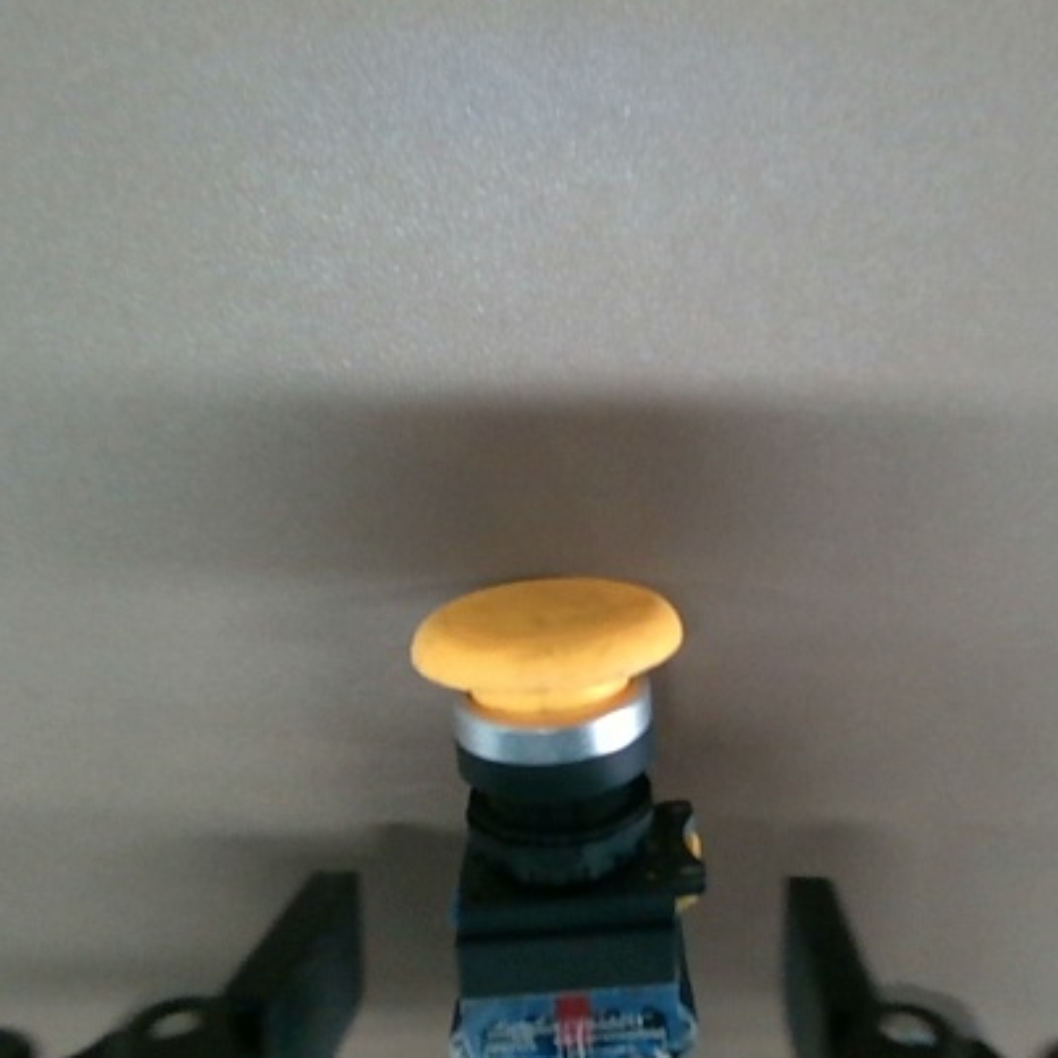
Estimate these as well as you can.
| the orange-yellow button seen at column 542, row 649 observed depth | 14 centimetres. |
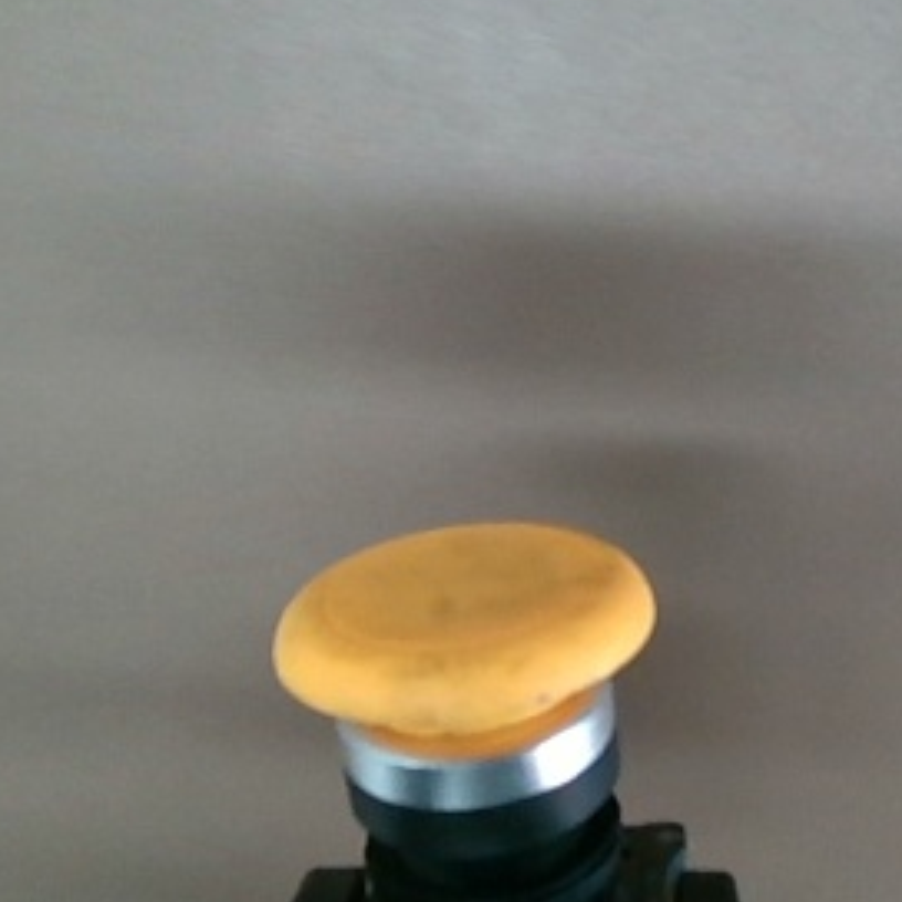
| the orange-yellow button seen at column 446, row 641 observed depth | 13 centimetres. |
